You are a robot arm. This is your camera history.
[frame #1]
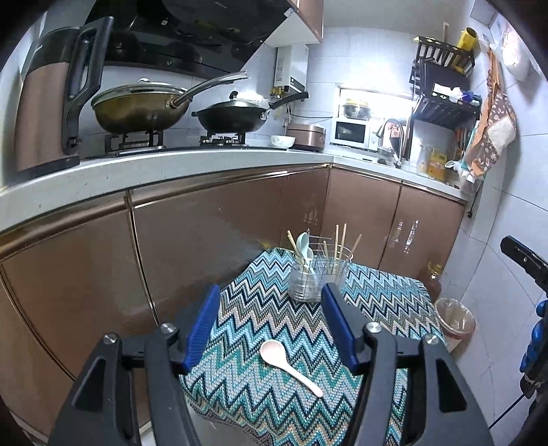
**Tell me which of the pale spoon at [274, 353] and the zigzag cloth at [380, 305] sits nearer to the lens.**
the pale spoon

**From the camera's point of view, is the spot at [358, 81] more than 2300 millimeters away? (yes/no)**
no

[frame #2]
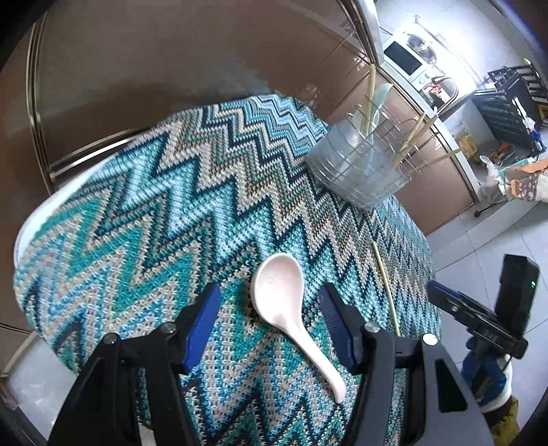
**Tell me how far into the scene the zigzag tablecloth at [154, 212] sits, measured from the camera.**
135 millimeters

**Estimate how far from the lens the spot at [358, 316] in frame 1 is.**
86 millimeters

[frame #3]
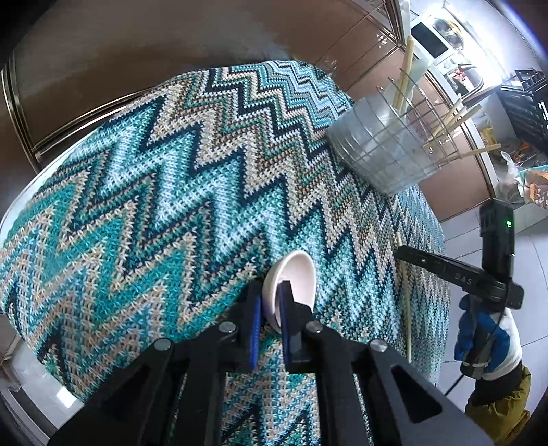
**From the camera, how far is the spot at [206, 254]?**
115 millimeters

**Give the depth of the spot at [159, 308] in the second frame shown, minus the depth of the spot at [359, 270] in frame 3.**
-76 millimeters

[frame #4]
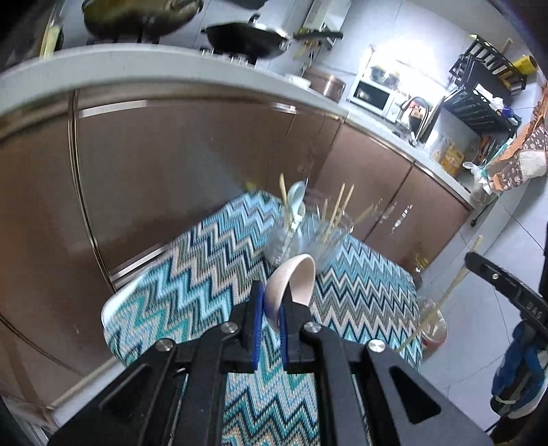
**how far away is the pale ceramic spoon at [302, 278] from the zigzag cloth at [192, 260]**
297 millimeters

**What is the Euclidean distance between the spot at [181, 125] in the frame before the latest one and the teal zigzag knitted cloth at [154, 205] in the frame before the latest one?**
69 millimeters

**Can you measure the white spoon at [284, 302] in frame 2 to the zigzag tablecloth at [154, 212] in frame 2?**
114 millimeters

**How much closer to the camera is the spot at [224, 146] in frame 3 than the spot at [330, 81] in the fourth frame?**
996 millimeters

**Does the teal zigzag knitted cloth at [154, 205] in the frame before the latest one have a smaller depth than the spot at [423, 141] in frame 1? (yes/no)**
yes

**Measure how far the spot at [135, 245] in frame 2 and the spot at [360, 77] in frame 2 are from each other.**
1087 millimeters

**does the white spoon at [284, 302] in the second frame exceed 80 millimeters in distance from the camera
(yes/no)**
yes

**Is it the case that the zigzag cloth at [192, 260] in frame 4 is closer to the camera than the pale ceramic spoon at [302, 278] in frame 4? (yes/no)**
no

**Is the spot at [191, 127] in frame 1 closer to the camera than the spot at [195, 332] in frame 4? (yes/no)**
no

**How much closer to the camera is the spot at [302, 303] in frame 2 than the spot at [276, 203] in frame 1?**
561 millimeters

